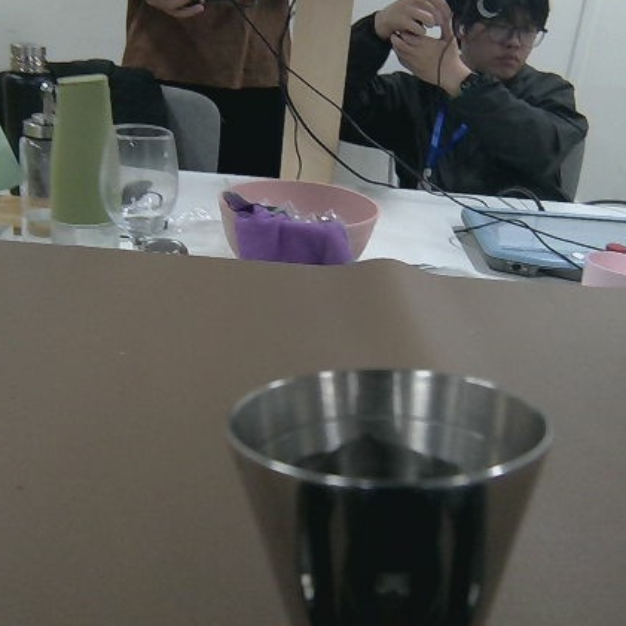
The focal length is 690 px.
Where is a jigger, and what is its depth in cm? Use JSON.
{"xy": [362, 530], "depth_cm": 16.2}
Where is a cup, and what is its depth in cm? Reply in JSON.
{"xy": [605, 268], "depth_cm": 76.9}
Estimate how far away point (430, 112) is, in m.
1.495
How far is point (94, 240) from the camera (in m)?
0.727
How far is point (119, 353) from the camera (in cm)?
45.6
